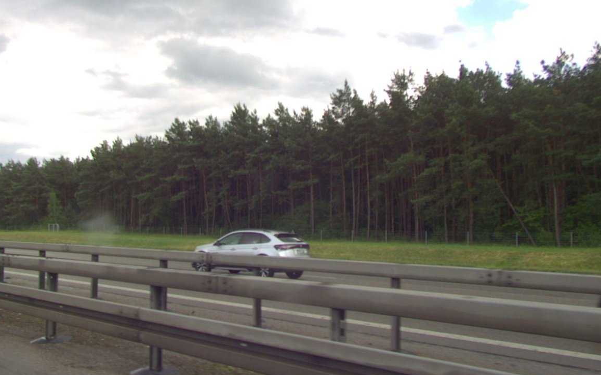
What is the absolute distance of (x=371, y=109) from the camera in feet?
173

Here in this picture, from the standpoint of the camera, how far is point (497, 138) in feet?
165

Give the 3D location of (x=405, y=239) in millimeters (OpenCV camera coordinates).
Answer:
(9951, 4896, 51307)

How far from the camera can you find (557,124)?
40.6 meters

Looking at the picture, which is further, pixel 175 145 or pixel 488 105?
pixel 175 145

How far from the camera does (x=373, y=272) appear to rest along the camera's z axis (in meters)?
5.91

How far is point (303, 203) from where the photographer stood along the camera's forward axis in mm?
69413

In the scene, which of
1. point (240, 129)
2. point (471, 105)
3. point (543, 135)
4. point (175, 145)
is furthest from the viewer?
point (175, 145)

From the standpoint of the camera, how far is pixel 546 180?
41875 mm

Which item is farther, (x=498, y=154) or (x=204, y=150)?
(x=204, y=150)

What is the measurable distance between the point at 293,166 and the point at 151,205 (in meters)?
29.1

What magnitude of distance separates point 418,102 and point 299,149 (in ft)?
40.7

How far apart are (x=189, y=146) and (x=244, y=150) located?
7022 mm

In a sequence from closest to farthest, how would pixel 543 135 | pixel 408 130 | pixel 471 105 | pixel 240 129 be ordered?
pixel 543 135
pixel 471 105
pixel 408 130
pixel 240 129

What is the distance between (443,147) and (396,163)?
9104 mm

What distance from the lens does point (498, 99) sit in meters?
46.4

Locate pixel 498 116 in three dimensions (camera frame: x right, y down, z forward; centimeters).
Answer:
(1622, -564, 4565)

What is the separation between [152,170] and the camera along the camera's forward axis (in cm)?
7465

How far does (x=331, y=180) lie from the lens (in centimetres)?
5722

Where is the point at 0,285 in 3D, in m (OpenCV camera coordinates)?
(-6.95, 2.20, 11.25)

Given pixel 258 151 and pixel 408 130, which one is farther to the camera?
pixel 258 151

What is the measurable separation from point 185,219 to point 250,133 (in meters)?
16.2

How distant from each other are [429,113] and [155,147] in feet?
150
